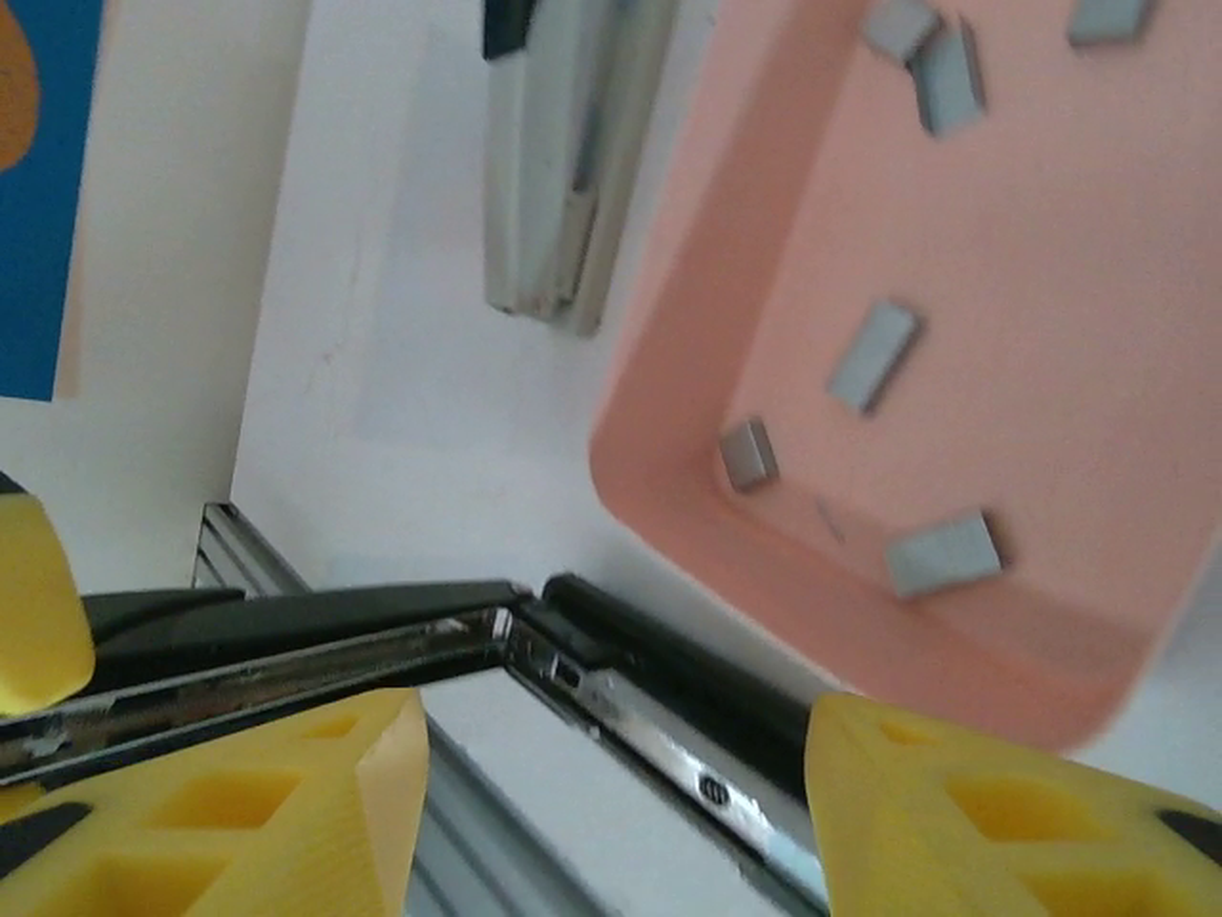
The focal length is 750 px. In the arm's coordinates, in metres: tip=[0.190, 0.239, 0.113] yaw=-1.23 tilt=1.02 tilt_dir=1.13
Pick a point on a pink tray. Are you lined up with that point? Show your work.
Pink tray: pixel (1051, 234)
Spot straight below the gripper: (914, 683)
Offset right in the image ≈ 0.024 m
Offset up in the image ≈ 0.090 m
Image right, in the arm's axes = (cos(yaw), sin(yaw)) = (cos(-1.23), sin(-1.23)) = (0.334, -0.942)
Image up, in the arm's axes = (-sin(yaw), cos(yaw)) = (0.942, 0.334)
Move = offset right × image right + offset up × image up = 0.024 × (0.334, -0.942) + 0.090 × (0.942, 0.334) = (0.093, 0.007) m
New position = tip + move = (0.190, 0.239) + (0.093, 0.007) = (0.283, 0.246) m
Distance to move = √(0.093² + 0.007²) = 0.093 m
Lined up (within 0.02 m)? 0.093 ≥ 0.02, so no
